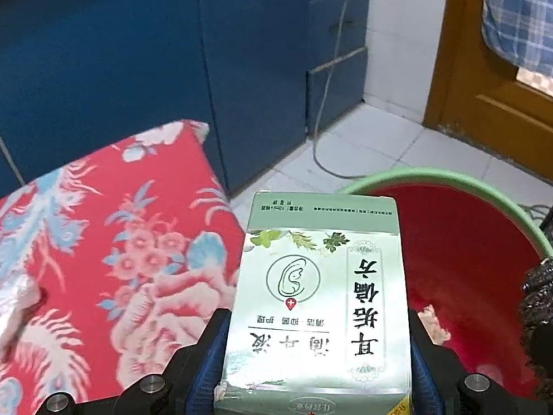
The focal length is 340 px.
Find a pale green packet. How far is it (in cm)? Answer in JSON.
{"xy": [312, 400], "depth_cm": 8.7}
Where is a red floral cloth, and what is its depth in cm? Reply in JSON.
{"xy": [129, 236], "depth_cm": 23.3}
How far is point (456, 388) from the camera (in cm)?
7.4
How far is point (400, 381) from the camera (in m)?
0.090
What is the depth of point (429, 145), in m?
1.251
